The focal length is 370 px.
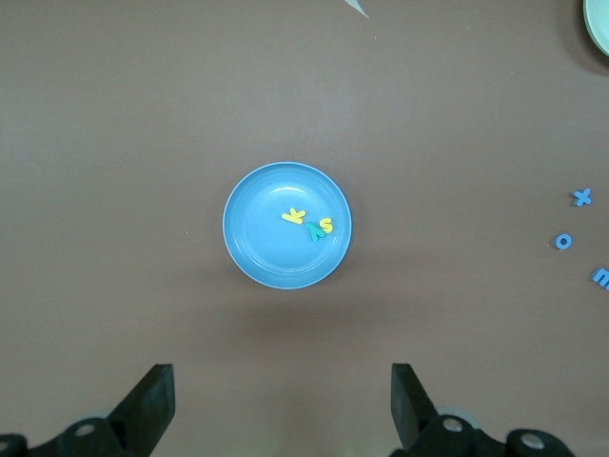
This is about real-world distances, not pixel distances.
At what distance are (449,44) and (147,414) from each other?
0.61 m

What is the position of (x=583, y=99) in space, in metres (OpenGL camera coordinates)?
(0.423, 0.204, -0.559)

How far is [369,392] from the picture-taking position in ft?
2.07

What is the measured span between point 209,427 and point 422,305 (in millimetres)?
424

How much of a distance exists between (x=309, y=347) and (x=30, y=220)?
1.628 ft

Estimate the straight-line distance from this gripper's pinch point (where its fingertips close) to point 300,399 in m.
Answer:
0.52

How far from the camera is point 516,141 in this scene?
56.8 cm

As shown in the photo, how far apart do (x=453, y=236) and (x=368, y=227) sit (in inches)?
5.42

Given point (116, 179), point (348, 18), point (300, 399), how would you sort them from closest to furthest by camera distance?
point (348, 18)
point (116, 179)
point (300, 399)

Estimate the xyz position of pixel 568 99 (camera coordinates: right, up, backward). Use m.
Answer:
(0.400, 0.204, -0.559)

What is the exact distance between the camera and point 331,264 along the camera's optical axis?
0.58m

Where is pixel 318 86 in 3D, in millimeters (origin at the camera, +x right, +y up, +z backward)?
(16, 222, -557)

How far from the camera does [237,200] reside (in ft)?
1.86

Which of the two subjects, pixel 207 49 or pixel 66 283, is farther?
pixel 66 283

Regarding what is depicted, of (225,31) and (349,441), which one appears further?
(349,441)

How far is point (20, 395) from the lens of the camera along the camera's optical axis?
63.1cm

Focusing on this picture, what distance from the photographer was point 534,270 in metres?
0.60

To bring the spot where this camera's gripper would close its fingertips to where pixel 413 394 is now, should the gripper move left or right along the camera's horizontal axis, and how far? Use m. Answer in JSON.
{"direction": "right", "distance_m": 0.046}

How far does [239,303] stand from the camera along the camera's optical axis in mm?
607

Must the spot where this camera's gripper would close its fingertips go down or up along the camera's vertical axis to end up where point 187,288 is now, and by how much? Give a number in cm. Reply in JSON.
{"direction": "down", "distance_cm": 3.0}

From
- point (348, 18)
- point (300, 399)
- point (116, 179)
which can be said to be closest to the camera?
point (348, 18)

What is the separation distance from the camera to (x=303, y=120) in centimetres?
56.4

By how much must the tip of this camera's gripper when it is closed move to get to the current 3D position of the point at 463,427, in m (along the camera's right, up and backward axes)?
(0.054, 0.008, 0.062)

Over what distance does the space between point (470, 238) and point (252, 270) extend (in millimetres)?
352

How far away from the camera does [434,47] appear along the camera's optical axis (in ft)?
1.80

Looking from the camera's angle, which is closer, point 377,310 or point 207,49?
point 207,49

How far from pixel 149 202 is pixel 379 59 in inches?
16.40
